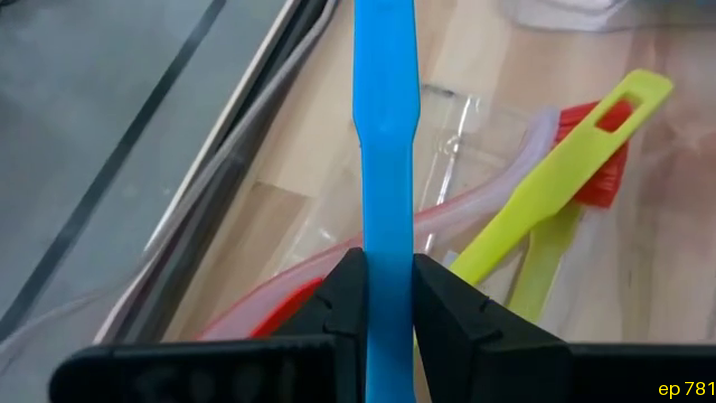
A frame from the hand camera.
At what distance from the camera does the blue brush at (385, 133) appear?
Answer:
104 millimeters
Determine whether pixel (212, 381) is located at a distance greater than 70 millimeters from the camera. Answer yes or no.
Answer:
no
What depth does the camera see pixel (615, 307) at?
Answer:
213 millimeters
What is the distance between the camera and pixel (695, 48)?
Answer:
282 millimeters
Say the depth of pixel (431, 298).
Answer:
80 millimeters
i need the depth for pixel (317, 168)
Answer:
278 millimeters
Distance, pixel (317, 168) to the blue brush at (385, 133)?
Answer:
179 millimeters
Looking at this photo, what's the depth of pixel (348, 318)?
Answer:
66 millimeters
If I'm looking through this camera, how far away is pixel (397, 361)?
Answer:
98 millimeters
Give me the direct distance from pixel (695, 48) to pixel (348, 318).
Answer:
370 millimeters
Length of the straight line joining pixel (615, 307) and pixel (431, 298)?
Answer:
194 millimeters
